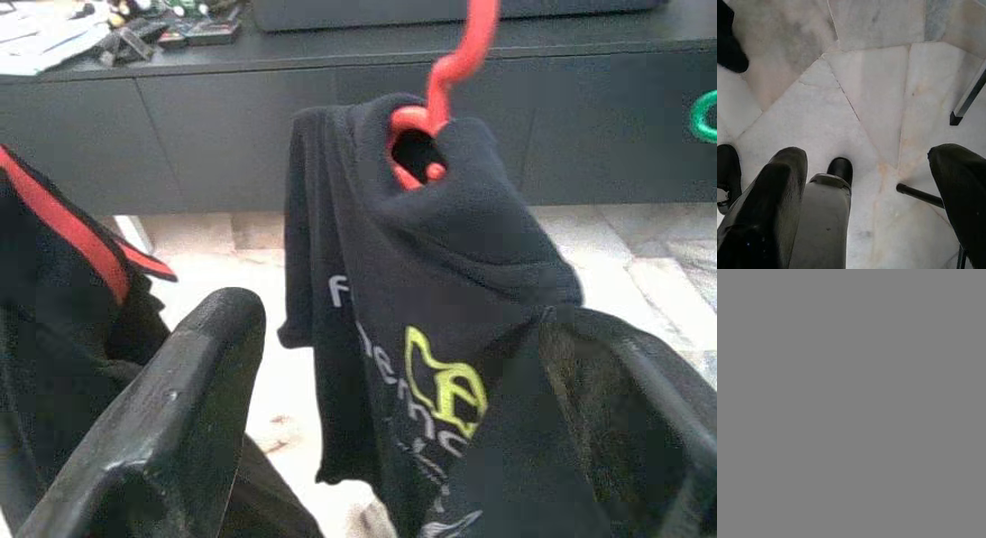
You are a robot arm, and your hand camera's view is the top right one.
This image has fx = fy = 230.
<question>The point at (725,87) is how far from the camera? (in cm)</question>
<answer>It's 59.4 centimetres away.</answer>
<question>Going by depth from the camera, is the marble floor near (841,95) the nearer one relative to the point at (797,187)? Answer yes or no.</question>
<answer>no</answer>
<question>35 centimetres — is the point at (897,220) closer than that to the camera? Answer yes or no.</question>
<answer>no</answer>
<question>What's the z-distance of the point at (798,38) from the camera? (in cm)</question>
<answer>Somewhere near 59.9 centimetres.</answer>
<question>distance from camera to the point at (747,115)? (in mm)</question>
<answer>About 600 millimetres from the camera.</answer>
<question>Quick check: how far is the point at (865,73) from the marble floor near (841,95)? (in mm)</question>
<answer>Around 88 millimetres, point to point.</answer>
